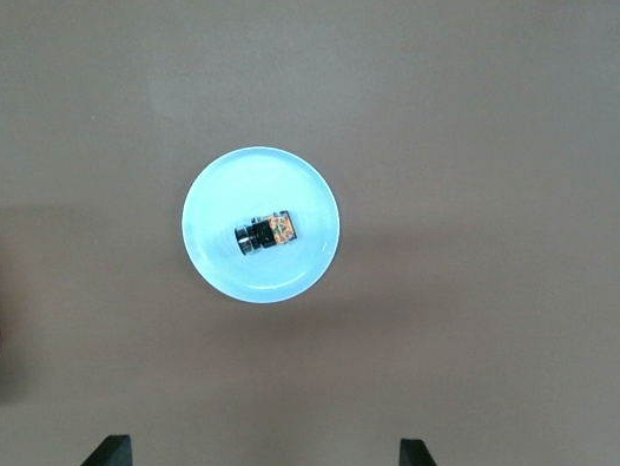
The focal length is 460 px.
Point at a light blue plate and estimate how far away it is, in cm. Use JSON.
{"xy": [245, 184], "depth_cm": 53.6}
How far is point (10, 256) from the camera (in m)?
0.557
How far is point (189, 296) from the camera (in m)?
0.576
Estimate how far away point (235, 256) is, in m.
0.559
